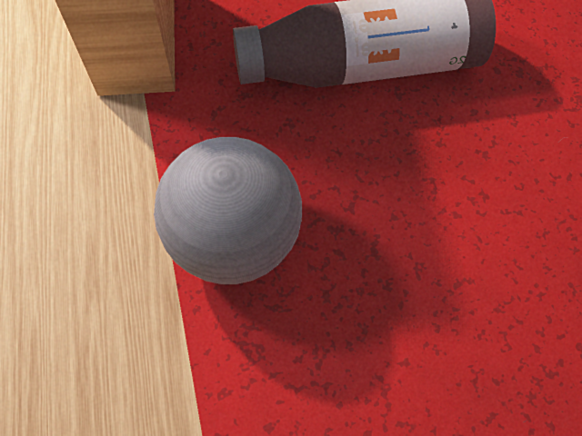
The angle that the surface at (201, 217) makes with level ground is 36°.
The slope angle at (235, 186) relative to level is 10°.
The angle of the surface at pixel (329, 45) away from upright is 48°.
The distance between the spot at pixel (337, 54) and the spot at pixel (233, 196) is 4.6 inches.
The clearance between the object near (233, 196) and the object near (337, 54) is 2.1 inches.
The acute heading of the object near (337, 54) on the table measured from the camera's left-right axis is 10°.
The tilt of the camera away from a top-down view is 26°.
